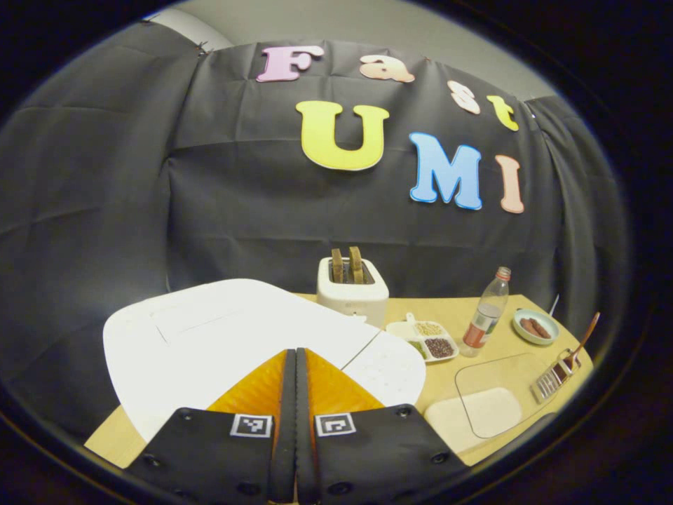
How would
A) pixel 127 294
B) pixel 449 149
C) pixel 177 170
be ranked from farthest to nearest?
pixel 449 149, pixel 177 170, pixel 127 294

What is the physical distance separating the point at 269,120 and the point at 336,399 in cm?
89.1

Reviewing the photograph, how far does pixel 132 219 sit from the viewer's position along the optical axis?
0.519 metres

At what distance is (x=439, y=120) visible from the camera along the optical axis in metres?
0.708

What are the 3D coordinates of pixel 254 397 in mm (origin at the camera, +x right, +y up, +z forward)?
(-36, -82, 84)

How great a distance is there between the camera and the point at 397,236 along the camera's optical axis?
784 millimetres

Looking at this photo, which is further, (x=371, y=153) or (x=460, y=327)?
(x=371, y=153)

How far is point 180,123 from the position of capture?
624 mm

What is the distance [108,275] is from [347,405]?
799mm

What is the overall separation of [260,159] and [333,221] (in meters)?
0.356

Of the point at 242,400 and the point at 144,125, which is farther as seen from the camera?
the point at 144,125

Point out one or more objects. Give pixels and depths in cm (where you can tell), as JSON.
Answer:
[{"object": "white toaster", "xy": [352, 289], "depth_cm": 41.8}, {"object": "white rice cooker", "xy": [210, 344]}]

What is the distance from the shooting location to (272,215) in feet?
2.374

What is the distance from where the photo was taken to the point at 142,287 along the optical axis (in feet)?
1.880

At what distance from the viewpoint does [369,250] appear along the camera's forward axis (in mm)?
785

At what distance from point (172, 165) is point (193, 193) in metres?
0.194

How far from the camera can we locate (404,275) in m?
0.816

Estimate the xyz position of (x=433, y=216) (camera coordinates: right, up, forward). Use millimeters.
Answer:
(370, 151, 779)
